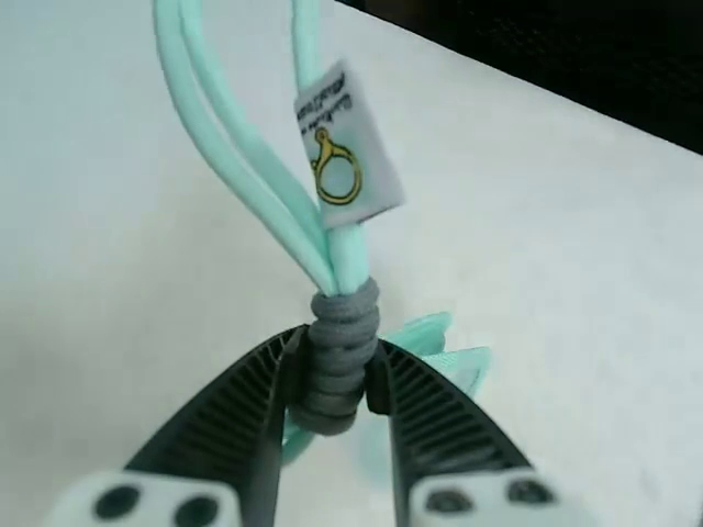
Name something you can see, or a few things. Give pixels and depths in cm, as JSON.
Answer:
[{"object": "grey wrap", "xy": [335, 351], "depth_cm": 12.1}]

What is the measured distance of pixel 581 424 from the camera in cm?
30.8

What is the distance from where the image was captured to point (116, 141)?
366mm

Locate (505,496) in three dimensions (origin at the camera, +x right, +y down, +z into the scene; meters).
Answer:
(0.022, 0.035, 0.075)

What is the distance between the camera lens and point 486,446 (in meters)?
0.088

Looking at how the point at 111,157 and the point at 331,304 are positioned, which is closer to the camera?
the point at 331,304

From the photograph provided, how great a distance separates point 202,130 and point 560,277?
28.5 cm

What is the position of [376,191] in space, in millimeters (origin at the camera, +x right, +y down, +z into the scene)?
(3, -15, 103)

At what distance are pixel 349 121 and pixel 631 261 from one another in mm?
304

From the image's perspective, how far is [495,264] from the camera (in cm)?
34.0

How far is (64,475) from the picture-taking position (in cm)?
29.1

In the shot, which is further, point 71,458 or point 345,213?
point 71,458

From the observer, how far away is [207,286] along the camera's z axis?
33.0 cm

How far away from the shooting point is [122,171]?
35.8 centimetres

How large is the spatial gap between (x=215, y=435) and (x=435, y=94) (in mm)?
346

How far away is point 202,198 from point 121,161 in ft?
0.222

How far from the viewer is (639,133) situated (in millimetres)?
375

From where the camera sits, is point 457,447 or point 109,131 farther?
point 109,131
